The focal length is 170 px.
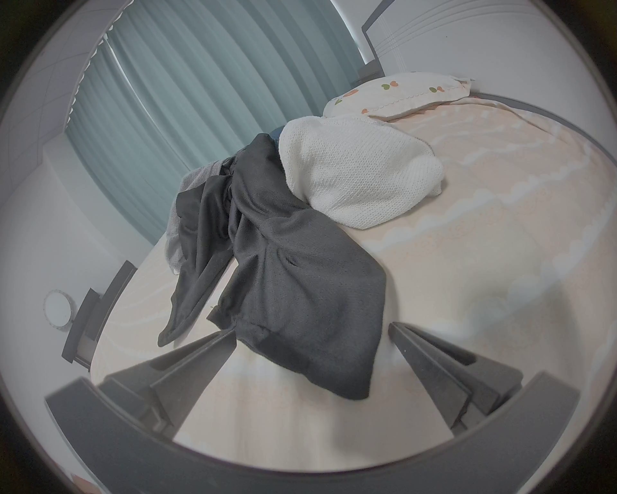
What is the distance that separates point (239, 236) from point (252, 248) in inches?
1.20

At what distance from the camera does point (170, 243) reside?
23.7 cm

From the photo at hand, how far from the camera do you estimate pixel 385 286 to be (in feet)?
0.293

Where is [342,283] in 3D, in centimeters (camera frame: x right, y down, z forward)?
(2.1, 2.2, 10.0)

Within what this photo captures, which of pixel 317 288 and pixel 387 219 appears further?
pixel 387 219

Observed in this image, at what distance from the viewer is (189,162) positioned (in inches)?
49.47

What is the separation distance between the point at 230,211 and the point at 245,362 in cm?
18.9

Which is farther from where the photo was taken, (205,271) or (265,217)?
(205,271)

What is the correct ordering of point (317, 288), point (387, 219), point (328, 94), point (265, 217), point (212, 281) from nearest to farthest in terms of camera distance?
point (317, 288), point (387, 219), point (265, 217), point (212, 281), point (328, 94)

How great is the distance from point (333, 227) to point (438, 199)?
0.095 metres

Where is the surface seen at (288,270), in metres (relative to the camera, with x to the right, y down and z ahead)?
(-0.016, 0.019, 0.131)

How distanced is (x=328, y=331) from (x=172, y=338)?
197 millimetres

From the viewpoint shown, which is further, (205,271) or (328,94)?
(328,94)

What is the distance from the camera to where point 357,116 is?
0.450 feet

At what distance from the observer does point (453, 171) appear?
0.126 metres

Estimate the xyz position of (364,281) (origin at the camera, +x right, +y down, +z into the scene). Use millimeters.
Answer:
(34, 20, 95)

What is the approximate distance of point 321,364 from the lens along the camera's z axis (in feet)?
0.249

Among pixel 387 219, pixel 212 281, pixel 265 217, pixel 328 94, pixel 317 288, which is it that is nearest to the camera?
pixel 317 288

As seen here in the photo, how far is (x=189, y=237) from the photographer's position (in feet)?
0.769

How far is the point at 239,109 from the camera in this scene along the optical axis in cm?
98.7

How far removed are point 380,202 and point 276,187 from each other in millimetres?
101

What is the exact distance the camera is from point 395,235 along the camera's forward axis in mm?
118

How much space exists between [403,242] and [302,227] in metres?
0.081
